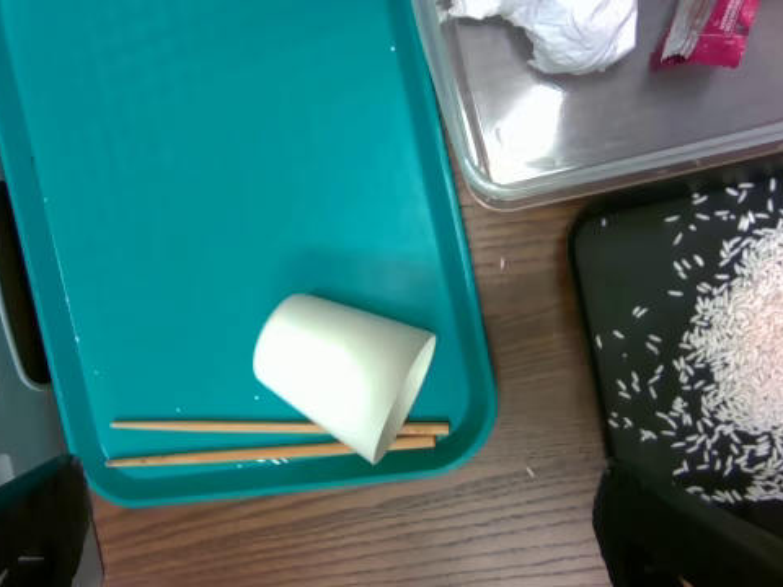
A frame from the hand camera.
1. How far ahead, along the approach direction, is the white cup from the gripper fingers?
158 millimetres
2. how much left or right till im lined up with the chopstick at <406, 442>
40 millimetres right
3. Moving forward 100 millimetres along where it's aimed, does the hand stay short of the chopstick at <406, 442>? Yes or no?
yes
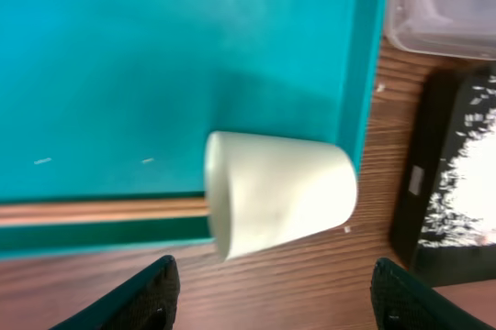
4. How far ahead, along the approach direction, is the cup from the gripper fingers?
73 millimetres
5. how much left or right till im lined up with the cup
4 millimetres right
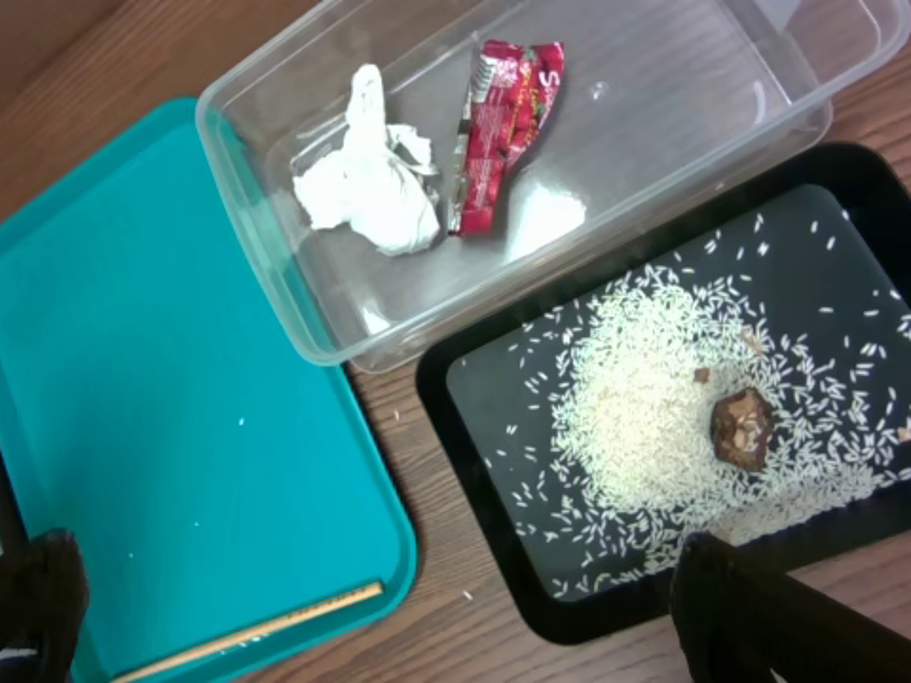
6. How far ahead, along the approach direction, is the white tissue from the gripper fingers?
326 millimetres
7. how much left or right till im lined up with the red wrapper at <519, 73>
85 millimetres right
